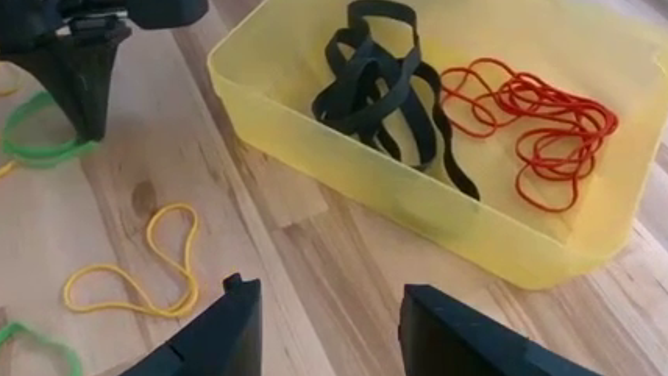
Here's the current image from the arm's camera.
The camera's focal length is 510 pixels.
> Aligning with the yellow translucent bin @ (x=600, y=53). Lateral correction? Vertical correction?
Right: 8.6 inches, up: 1.3 inches
> From the tips of the fingers, how far forward along the approach axis is the yellow translucent bin @ (x=600, y=53)?
Approximately 11.6 inches
